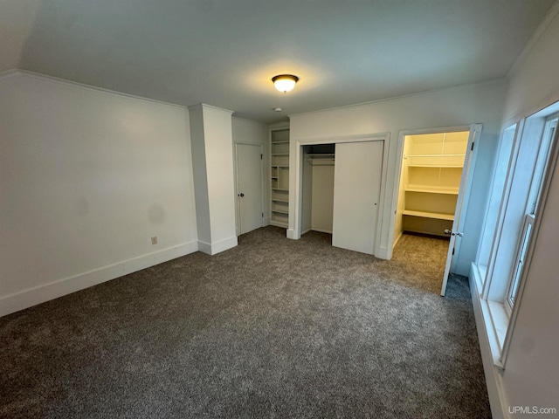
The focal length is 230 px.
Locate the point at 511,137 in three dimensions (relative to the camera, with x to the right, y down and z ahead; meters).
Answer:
(2.40, -0.75, 2.33)

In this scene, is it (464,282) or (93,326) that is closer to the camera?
(93,326)

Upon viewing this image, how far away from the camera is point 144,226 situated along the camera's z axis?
10.8 ft

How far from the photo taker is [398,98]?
10.2 ft

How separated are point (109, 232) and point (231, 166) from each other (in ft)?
6.61

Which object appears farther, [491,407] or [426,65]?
[426,65]

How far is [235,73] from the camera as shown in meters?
2.29

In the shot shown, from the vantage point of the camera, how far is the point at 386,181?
340 cm

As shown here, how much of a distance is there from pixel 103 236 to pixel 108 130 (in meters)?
1.36

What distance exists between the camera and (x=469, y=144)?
7.66ft

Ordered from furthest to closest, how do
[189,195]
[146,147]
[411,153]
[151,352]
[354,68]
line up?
1. [411,153]
2. [189,195]
3. [146,147]
4. [354,68]
5. [151,352]

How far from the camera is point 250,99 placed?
3.22 metres

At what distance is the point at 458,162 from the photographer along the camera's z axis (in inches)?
166

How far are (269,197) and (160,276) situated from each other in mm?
3042

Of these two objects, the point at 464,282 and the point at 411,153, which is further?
the point at 411,153

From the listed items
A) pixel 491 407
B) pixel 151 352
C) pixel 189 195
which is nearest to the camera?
pixel 491 407

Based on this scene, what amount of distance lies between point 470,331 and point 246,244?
3271 mm

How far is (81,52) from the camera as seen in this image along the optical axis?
185 cm

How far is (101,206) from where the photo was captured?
286cm

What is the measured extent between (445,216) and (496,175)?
216 centimetres

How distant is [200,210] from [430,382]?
138 inches

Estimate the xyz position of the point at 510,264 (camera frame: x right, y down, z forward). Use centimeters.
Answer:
(201, 48, 196)

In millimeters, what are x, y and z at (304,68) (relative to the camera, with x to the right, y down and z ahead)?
(240, -1363, 2176)
